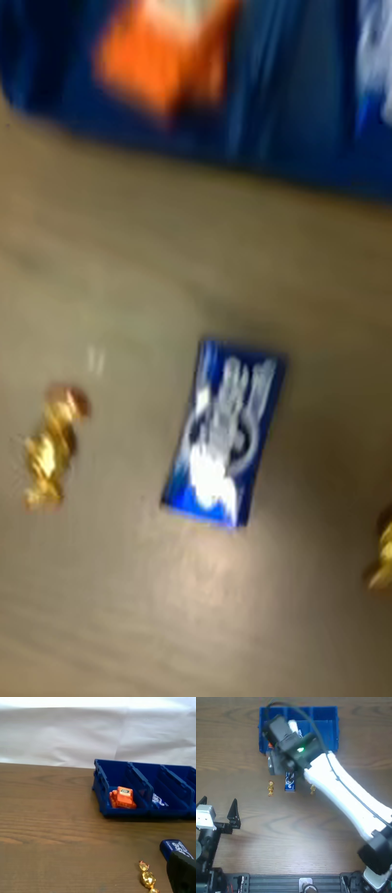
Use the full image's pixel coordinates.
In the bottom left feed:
Question: How far is the orange candy located at (122, 797) beyond where the jaws currently end, along the gripper axis (millimeters)?
Answer: That'd be 286 millimetres.

Question: Can you confirm the orange candy located at (122, 797) lies to the right of the end effector?
Answer: Yes.

Question: Does the TCP fall short of the blue-wrapped candy located at (159, 799) after 900 millimetres along its heading?
Answer: No.

Question: What left-right shift would put the TCP in line with the blue-wrapped candy located at (159, 799) (millimeters)?
Answer: 194 millimetres right.

